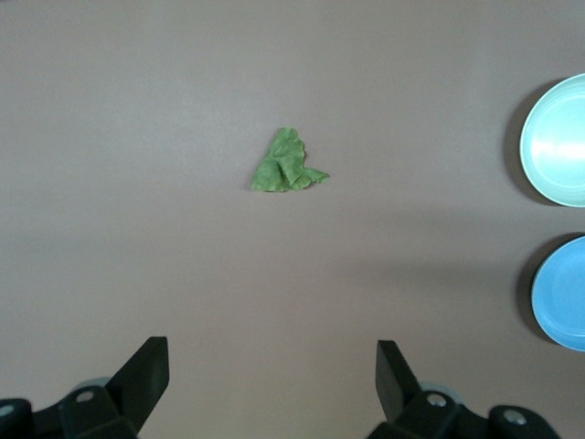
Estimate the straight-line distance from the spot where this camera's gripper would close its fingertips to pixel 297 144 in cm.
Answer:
44.9

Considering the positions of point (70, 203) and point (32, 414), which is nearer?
point (32, 414)

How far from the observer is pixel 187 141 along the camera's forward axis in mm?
589

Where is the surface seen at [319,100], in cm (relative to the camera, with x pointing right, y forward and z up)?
(3.9, 56.8, 19.8)

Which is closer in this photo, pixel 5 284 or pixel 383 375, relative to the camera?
pixel 383 375

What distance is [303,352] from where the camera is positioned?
629 mm

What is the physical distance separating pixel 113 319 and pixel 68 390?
17.9 cm

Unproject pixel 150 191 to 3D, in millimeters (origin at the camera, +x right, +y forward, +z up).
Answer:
(-248, 605, 55)

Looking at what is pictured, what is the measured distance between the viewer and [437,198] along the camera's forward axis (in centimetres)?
57.8

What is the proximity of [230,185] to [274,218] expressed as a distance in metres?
0.092

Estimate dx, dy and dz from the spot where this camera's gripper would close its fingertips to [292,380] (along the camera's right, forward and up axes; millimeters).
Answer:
(6, 474, -222)

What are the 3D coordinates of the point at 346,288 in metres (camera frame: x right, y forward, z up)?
(0.088, 0.609, -0.112)

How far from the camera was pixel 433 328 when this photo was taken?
1.999 ft

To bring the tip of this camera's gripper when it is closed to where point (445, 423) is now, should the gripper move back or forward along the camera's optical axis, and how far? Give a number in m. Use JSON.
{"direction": "back", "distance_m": 0.070}

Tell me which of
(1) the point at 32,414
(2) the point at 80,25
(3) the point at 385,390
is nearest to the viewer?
(1) the point at 32,414

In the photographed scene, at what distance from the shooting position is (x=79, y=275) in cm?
63.4

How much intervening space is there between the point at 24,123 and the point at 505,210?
0.822 m

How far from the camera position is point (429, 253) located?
0.592 m

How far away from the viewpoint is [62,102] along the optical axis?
1.943 feet

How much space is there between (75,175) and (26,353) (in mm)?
358

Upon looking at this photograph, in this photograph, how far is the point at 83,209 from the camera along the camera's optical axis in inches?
24.27

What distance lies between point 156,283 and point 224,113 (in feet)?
1.041

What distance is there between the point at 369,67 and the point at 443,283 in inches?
14.80

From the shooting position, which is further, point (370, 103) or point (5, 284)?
point (5, 284)

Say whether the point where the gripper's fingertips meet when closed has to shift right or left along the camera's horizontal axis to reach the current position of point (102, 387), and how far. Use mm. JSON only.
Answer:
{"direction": "left", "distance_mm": 50}

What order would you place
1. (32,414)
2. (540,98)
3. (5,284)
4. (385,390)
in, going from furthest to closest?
(5,284) > (540,98) > (385,390) > (32,414)

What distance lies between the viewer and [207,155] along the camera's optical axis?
591 millimetres
